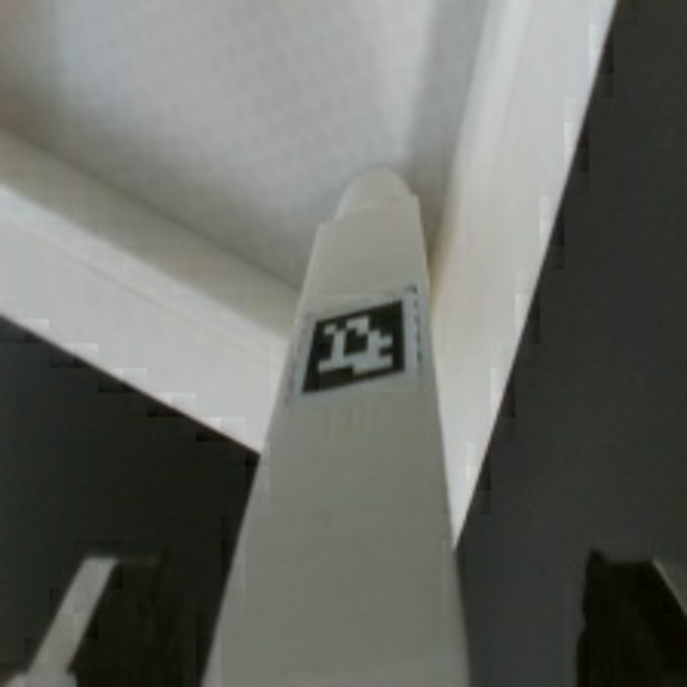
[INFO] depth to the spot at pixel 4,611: 24 cm
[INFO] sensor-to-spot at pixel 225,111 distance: 17 cm
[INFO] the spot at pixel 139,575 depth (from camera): 8 cm
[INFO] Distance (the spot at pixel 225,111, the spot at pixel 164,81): 2 cm
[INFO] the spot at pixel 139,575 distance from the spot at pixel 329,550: 4 cm
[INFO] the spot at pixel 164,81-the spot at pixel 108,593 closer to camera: The spot at pixel 108,593
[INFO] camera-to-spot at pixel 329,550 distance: 6 cm
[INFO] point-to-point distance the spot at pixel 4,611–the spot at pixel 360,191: 22 cm
